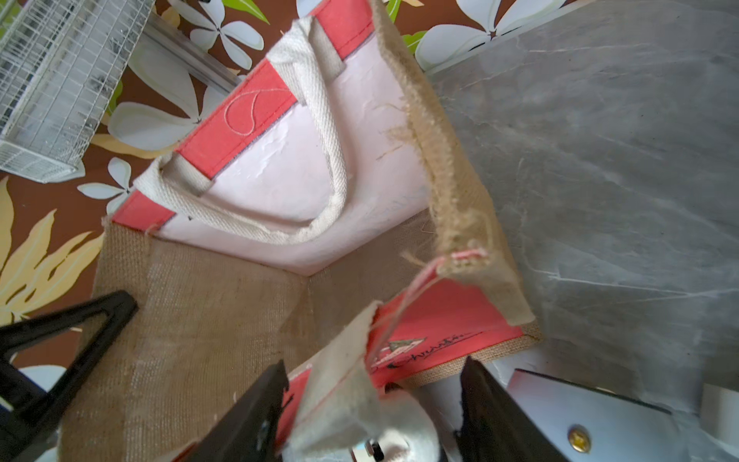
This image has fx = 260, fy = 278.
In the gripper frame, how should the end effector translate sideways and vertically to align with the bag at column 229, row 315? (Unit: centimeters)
14.1 cm to the left, 10.0 cm down.
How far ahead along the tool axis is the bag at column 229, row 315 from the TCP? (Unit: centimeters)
13.4 cm.
